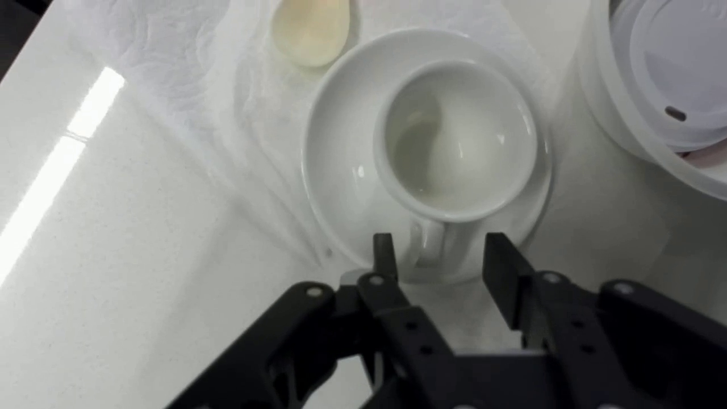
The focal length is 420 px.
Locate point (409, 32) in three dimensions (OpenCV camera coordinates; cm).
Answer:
(2.0, -8.0, 19.0)

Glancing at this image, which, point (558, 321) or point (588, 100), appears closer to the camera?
point (558, 321)

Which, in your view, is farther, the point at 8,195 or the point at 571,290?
the point at 8,195

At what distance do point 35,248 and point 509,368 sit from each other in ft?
0.67

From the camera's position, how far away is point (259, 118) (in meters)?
0.20

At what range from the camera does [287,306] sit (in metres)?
0.11

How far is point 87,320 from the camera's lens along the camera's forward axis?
0.622 feet

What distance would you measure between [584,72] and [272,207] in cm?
17.0

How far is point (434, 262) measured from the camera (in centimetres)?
17.2

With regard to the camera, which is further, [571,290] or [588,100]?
[588,100]

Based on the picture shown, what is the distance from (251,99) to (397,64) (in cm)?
7.1

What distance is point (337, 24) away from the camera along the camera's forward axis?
0.656 feet

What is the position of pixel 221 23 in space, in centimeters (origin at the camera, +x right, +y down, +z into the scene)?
(-6.9, -8.8, 19.9)

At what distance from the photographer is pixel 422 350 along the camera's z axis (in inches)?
3.51

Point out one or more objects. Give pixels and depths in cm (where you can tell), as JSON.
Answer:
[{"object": "white bowl", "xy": [604, 96]}, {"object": "pale spoon", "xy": [312, 30], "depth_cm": 19.9}, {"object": "white saucer", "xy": [341, 165], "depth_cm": 19.3}, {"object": "white tea cup", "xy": [463, 153], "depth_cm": 20.3}, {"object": "thin napkin", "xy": [171, 74], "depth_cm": 19.5}]

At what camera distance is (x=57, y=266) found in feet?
0.62

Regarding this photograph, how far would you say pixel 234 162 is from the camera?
0.20 meters

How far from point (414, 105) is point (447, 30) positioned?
0.04 m
